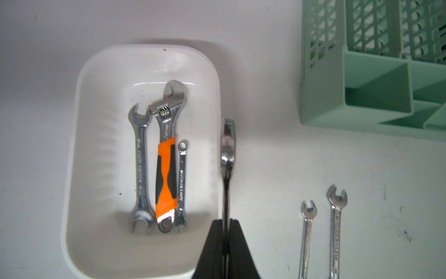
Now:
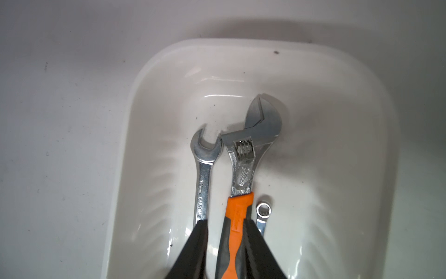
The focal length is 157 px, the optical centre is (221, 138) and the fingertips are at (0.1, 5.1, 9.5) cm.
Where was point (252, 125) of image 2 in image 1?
[167, 97]
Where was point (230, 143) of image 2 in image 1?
[155, 109]
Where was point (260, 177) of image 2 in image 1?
[178, 129]
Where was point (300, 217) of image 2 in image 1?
[205, 147]
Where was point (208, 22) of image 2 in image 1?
[131, 39]
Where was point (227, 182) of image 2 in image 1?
[157, 137]
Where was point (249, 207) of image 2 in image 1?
[172, 146]
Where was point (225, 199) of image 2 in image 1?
[157, 147]
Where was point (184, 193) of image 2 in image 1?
[126, 154]
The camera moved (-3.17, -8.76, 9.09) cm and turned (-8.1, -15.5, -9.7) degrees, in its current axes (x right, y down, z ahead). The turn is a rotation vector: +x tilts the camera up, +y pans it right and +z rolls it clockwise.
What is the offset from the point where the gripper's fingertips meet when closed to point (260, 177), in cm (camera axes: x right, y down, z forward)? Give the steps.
Same point in image 1: (178, 129)
Lens distortion: small
With the camera's turn undone = (178, 129) rotated by (8.1, 15.5, 9.7) degrees = (225, 104)
Parallax in y = 104 − 177 = -73 px
Pixels from centre = 104 − 138 = -34 px
Depth = (focal length × move down − pixels from centre × move ahead) / parallax = (157 × (-8.76) − (-34) × 9.09) / (-73) = (-1375.32 − (-309.06)) / (-73) = -1066.26 / (-73) = 14.6 cm
Right of the camera ≈ 3.6 cm
Down from the camera ≈ 3.3 cm
From the fingertips = (right, down, depth) − fingertips = (3.6, 3.3, 14.6) − (0.1, 5.1, 9.5) = (3.5, -1.8, 5.1) cm
Between the fingers? no
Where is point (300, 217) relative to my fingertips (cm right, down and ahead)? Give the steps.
Same point in image 1: (205, 147)
Lens distortion: small
With the camera's turn undone = (205, 147) rotated by (8.1, 15.5, 9.7) degrees = (248, 125)
Parallax in y = 125 − 217 = -92 px
Pixels from centre = 125 − 138 = -13 px
Depth = (focal length × move down − pixels from centre × move ahead) / parallax = (157 × (-8.76) − (-13) × 9.09) / (-92) = (-1375.32 − (-118.17)) / (-92) = -1257.15 / (-92) = 13.7 cm
Right of the camera ≈ 6.9 cm
Down from the camera ≈ 6.4 cm
From the fingertips = (right, down, depth) − fingertips = (6.9, 6.4, 13.7) − (0.1, 5.1, 9.5) = (6.8, 1.3, 4.2) cm
Between the fingers? no
